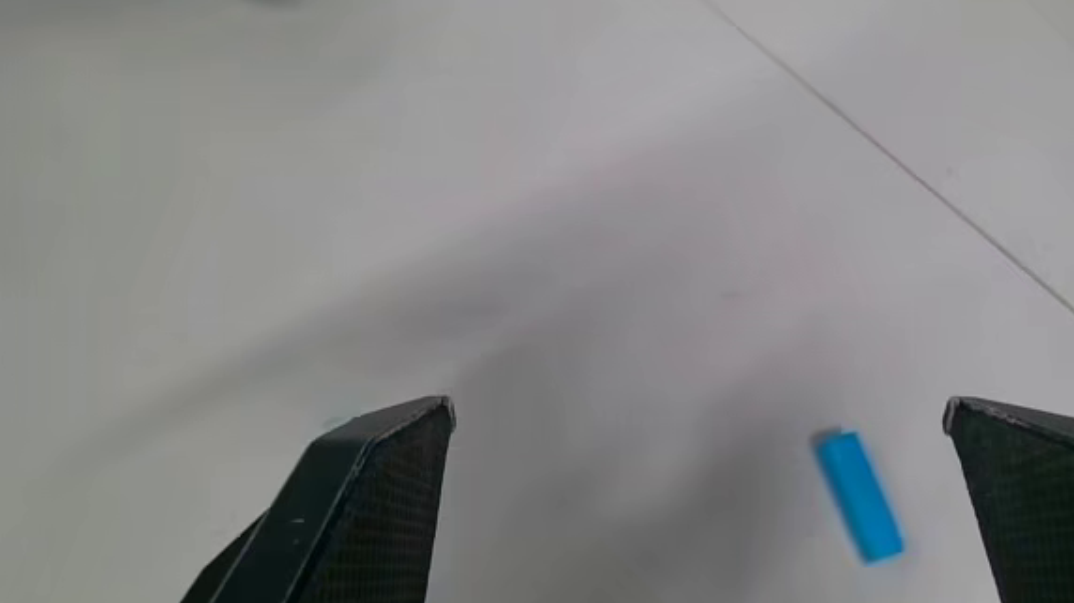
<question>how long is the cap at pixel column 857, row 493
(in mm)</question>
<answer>approximately 37 mm</answer>
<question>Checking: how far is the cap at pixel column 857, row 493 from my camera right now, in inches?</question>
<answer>approximately 7.2 in</answer>
